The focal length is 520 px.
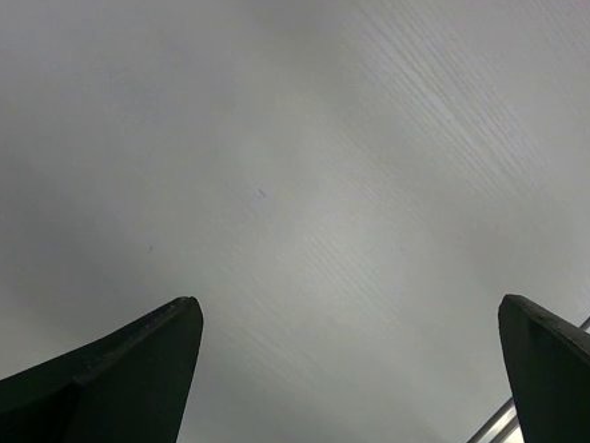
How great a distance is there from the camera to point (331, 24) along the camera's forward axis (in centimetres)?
36.4

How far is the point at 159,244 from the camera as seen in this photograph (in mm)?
369

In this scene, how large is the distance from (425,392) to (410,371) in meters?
0.02

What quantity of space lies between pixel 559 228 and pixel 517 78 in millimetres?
127

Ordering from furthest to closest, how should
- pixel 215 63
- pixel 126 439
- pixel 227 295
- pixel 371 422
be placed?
pixel 371 422, pixel 227 295, pixel 215 63, pixel 126 439

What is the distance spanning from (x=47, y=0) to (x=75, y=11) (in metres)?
0.02

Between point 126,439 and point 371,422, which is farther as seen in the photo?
point 371,422

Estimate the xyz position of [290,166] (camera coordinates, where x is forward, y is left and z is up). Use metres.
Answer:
(0.374, 0.003, 0.039)

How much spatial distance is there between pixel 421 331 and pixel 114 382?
338 mm

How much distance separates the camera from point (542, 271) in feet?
1.35

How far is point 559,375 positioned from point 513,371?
0.104 feet

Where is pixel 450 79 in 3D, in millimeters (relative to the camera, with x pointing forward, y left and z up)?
(379, -115, 105)

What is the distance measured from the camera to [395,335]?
402 mm

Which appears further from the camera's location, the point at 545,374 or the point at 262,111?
the point at 262,111

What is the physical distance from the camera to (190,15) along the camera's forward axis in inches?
13.85

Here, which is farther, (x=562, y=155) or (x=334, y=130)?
(x=562, y=155)

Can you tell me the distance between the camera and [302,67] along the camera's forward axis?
0.36 meters

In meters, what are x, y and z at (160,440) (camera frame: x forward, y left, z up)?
(0.121, 0.031, -0.051)

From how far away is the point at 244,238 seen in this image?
377 mm

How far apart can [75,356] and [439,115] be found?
334 mm

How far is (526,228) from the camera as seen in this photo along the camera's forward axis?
0.40 meters

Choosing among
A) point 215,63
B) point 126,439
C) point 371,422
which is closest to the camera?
point 126,439

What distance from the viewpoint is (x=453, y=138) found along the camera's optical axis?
38.6 centimetres
